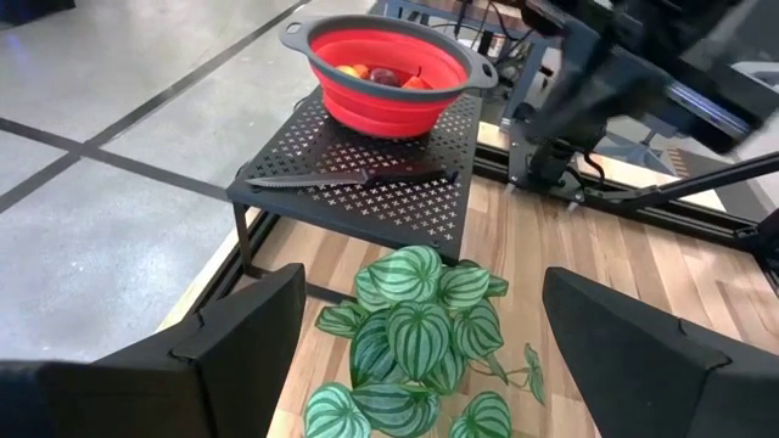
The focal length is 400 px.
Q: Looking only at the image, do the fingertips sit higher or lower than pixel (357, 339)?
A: Higher.
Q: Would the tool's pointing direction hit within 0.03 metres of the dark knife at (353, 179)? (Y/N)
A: N.
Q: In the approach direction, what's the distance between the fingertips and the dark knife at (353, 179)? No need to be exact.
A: 11 inches.
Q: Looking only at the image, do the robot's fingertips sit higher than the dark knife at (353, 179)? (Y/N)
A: N.
